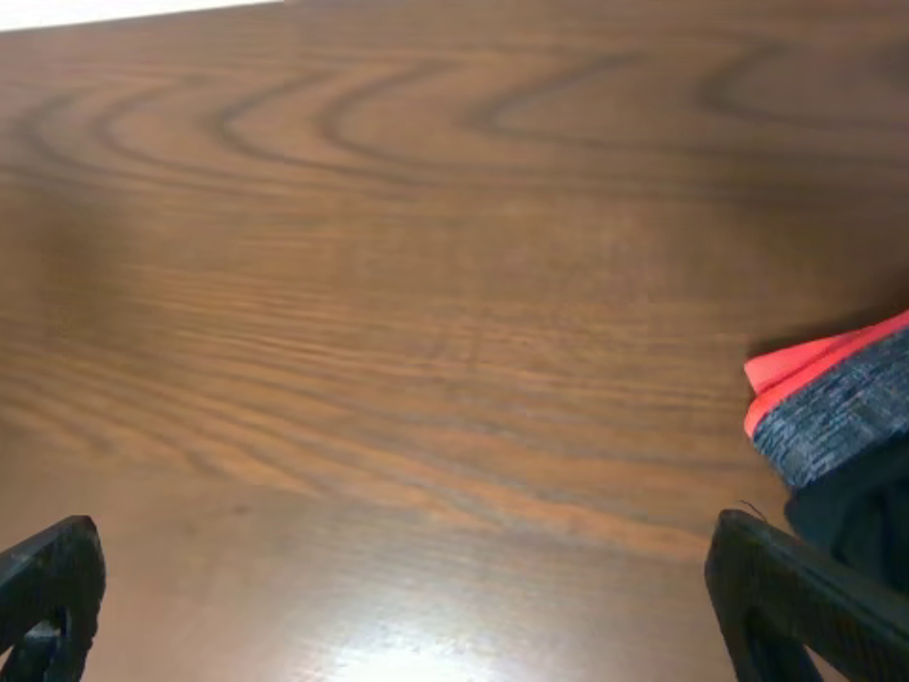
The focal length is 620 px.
Prompt: How far are the pincers' tips from the small black garment @ (904, 512)? Tell me briefly.
Response: It's 0.261 m.

